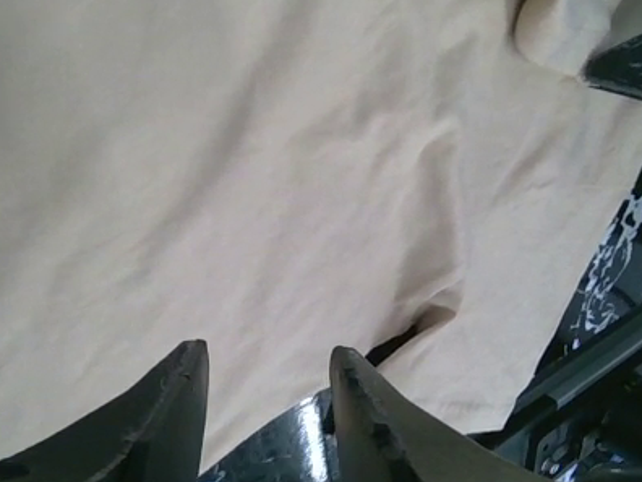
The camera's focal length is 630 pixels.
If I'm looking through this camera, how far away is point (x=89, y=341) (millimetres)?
Roughly 227 millimetres from the viewpoint.
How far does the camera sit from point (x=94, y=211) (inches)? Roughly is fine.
Point (x=94, y=211) sits about 8 inches away.
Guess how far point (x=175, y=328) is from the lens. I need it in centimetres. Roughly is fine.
Approximately 25 centimetres.
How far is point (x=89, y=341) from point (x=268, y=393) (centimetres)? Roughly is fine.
Around 10 centimetres.
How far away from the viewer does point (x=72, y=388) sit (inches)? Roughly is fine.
The camera is 9 inches from point (x=72, y=388).
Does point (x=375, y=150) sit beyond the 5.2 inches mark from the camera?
yes
